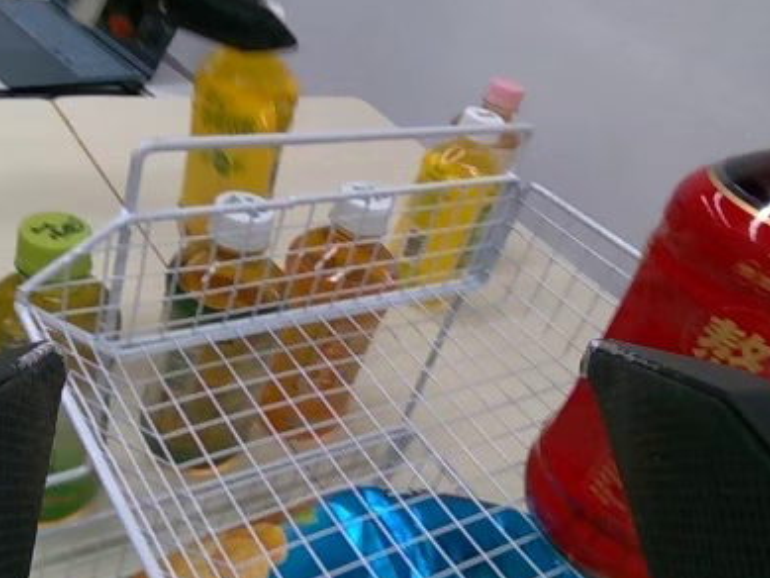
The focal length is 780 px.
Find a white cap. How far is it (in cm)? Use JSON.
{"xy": [252, 230], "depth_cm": 33.8}
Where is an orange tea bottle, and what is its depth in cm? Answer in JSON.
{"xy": [339, 260], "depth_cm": 38.2}
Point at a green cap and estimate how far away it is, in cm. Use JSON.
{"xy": [50, 232], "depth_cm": 29.4}
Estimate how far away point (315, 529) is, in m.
0.27
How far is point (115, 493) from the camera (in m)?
0.17
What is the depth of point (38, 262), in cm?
29.0
